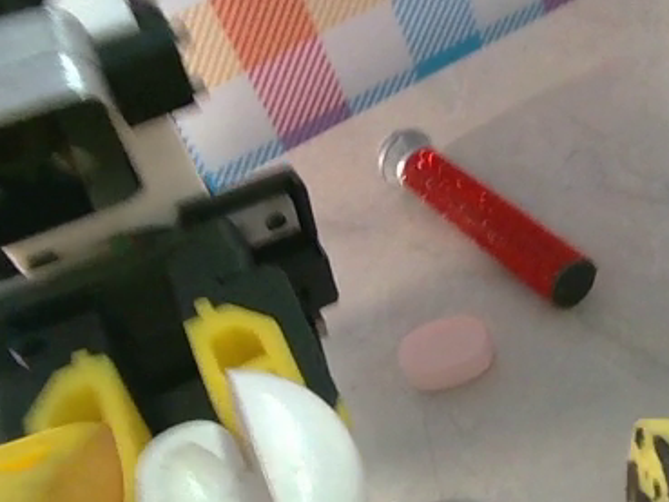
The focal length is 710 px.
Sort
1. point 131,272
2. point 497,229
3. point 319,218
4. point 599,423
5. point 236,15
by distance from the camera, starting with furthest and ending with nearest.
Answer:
point 236,15, point 319,218, point 497,229, point 599,423, point 131,272

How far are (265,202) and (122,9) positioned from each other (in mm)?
64

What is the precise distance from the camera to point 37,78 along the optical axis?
0.411 feet

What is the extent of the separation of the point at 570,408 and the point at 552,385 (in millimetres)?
20

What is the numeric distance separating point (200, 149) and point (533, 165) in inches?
14.47

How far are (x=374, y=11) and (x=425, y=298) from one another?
0.37m

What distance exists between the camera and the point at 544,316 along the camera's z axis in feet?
1.55

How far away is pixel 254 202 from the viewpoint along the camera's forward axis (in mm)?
191

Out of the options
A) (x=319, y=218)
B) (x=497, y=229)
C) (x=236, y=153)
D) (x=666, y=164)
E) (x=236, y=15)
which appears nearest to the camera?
(x=497, y=229)

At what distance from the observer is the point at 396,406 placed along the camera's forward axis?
0.47 m

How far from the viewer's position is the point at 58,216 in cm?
15.2

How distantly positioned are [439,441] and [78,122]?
354 mm

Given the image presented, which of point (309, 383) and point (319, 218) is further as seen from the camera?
point (319, 218)

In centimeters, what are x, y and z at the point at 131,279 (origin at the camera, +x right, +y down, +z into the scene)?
(-4.9, 0.7, 17.5)

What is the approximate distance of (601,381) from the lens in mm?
424

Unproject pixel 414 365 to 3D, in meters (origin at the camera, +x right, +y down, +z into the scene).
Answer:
(0.051, 0.072, 0.456)

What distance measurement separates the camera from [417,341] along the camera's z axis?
18.40 inches

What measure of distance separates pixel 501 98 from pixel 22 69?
1.950 ft

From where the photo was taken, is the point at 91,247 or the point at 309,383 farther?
the point at 91,247

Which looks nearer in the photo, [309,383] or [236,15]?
[309,383]

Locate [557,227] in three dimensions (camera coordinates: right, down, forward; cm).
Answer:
(16.6, -1.8, 52.3)

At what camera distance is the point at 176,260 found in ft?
0.57

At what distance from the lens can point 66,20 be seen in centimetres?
13.4
